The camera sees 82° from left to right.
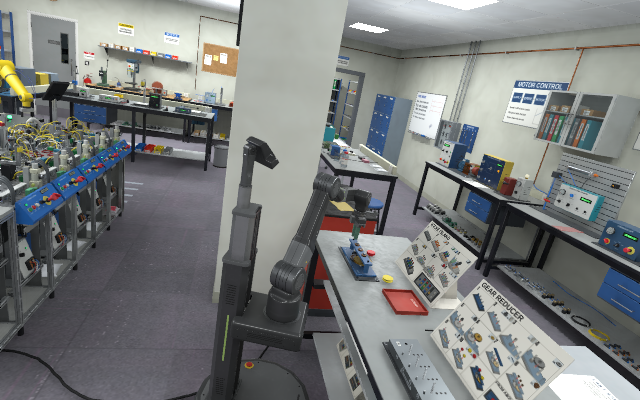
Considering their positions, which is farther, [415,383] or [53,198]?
[53,198]

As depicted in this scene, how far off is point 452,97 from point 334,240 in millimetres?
5363

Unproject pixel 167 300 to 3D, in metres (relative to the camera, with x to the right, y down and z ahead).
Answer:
(-1.143, 0.753, 2.770)

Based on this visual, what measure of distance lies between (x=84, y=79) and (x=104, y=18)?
1.314 meters

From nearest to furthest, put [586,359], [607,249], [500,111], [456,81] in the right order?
[586,359] < [607,249] < [500,111] < [456,81]

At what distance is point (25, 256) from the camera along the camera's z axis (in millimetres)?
2290

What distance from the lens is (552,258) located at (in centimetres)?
421.6

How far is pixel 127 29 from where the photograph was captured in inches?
303.76

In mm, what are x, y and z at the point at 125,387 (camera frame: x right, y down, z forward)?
(-1053, 1015, 2002)

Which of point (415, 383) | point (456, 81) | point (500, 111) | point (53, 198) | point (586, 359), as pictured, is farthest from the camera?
point (456, 81)

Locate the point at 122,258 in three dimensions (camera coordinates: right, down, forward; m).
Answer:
(-1.712, 0.507, 3.204)

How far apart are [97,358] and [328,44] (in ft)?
7.744

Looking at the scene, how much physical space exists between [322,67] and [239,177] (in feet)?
3.032

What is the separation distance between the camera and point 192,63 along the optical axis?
26.769 ft

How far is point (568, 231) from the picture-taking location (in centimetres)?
326.6

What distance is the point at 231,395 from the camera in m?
1.715

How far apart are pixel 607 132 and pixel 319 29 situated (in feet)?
9.764

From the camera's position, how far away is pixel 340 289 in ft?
5.443

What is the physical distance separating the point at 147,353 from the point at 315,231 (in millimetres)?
1463

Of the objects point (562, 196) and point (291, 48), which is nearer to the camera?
point (291, 48)

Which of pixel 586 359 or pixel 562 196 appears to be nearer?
pixel 586 359

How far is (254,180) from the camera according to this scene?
8.480 ft

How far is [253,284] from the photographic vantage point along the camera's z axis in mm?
2856
